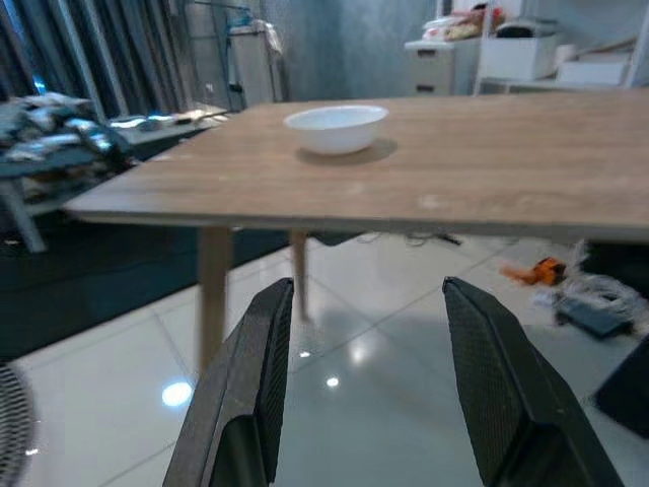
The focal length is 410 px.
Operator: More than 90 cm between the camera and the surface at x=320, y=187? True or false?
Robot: false
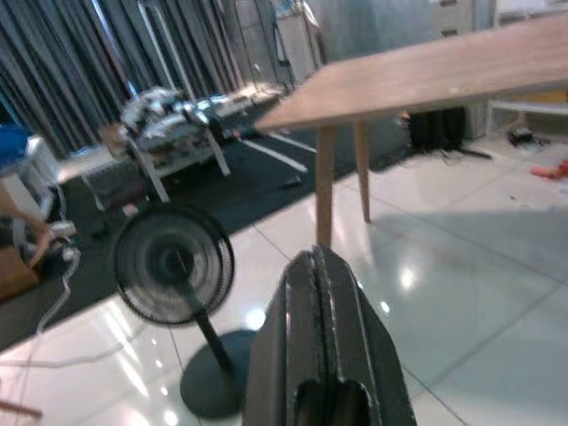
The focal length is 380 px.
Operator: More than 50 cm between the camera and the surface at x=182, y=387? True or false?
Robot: true
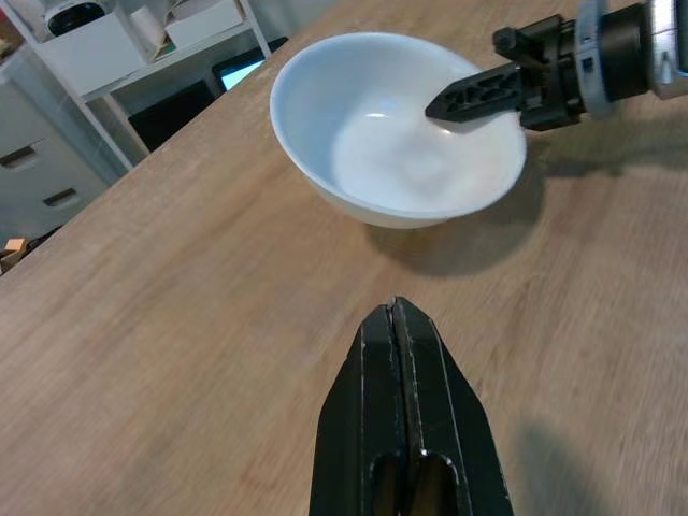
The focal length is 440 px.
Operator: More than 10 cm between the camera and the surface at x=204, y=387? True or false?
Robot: true
